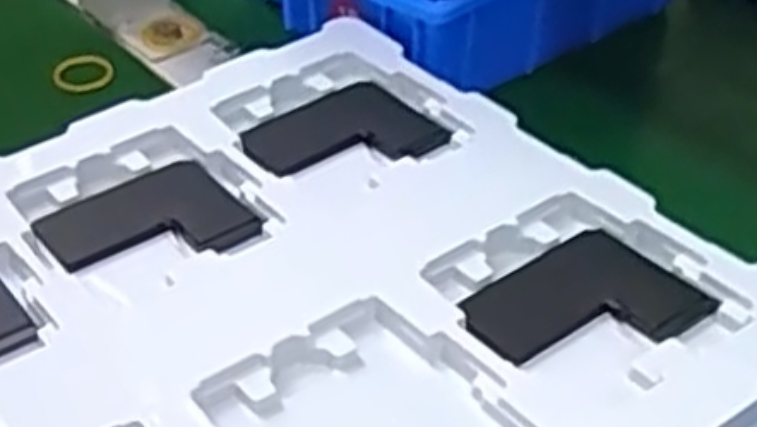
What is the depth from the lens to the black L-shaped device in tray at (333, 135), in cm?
48.7
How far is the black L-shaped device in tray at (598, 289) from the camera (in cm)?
40.5
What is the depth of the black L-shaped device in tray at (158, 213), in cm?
44.7
